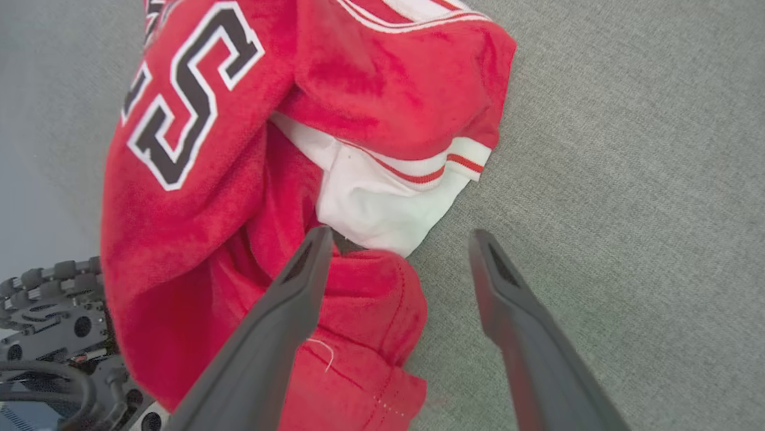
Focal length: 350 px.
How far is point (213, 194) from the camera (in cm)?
13.3
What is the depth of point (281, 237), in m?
0.147
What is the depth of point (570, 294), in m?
0.157
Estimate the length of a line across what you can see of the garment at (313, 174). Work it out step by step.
True size: about 14.0 cm
Endpoints: (110, 146), (455, 195)
Size in the image = sqrt((455 - 110)^2 + (195 - 146)^2) = 348 px
